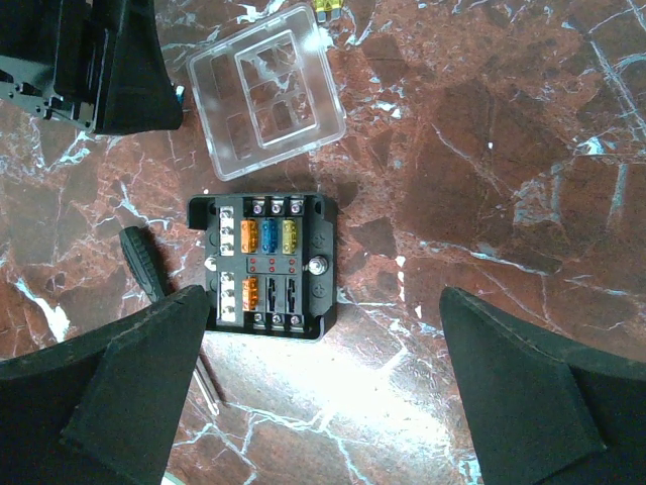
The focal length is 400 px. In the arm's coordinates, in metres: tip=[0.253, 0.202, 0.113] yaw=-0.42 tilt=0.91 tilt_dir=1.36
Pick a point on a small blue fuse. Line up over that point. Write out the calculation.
Small blue fuse: pixel (270, 227)
Going straight down, the gripper lands at: (360, 276)
Gap right in the picture ≈ -0.047 m
Gap up in the picture ≈ 0.028 m
Picture right, in the arm's axes = (cos(yaw), sin(yaw)) = (cos(-0.42), sin(-0.42)) = (0.913, -0.408)
Picture up, in the arm's axes = (-sin(yaw), cos(yaw)) = (0.408, 0.913)
Move = gap right × picture right + gap up × picture up = -0.047 × (0.913, -0.408) + 0.028 × (0.408, 0.913) = (-0.031, 0.045) m
Target = tip + move = (0.253, 0.202) + (-0.031, 0.045) = (0.222, 0.247) m
Distance to move = √((-0.031)² + 0.045²) = 0.055 m
Lined up already (within 0.02 m)? 0.055 ≥ 0.02, so no
